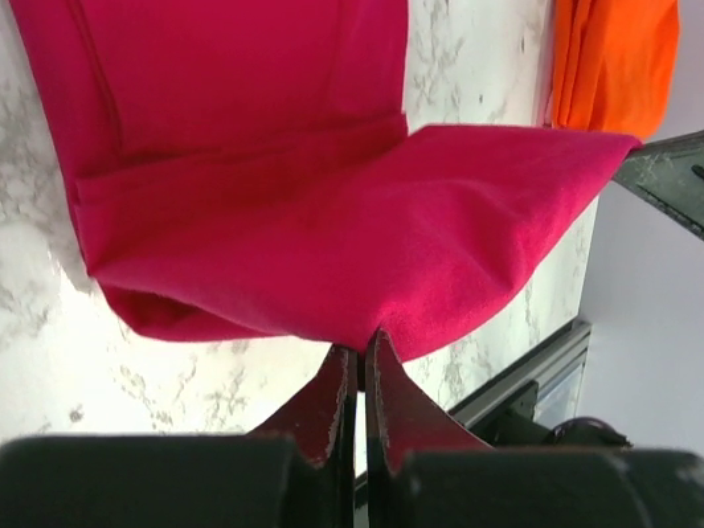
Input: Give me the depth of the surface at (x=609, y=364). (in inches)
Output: Estimated at 32.8 inches.
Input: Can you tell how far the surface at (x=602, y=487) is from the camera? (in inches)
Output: Roughly 1.2 inches from the viewpoint.
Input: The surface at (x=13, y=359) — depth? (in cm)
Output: I'd estimate 22.7 centimetres.
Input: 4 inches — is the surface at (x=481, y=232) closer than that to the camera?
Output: no
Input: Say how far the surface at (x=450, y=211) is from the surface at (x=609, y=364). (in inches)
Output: About 30.3 inches, straight-line.
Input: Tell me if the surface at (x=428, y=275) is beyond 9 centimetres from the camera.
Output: yes
